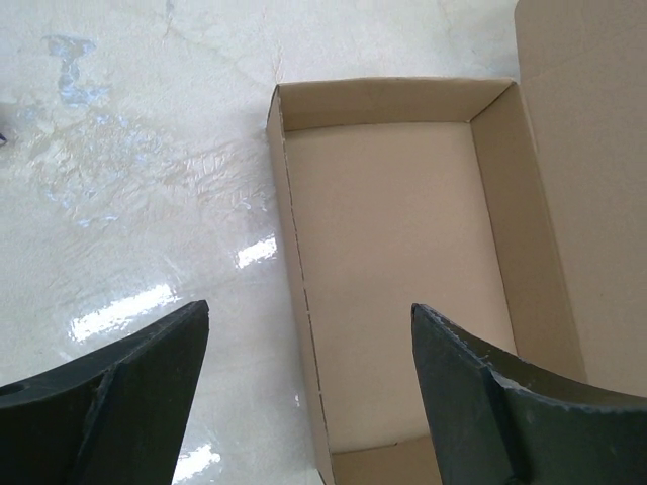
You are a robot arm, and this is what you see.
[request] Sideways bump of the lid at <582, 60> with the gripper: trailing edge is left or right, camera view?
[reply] left
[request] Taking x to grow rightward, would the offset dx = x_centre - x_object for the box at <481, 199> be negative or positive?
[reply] negative
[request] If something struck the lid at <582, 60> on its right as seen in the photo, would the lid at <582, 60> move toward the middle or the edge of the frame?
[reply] the middle
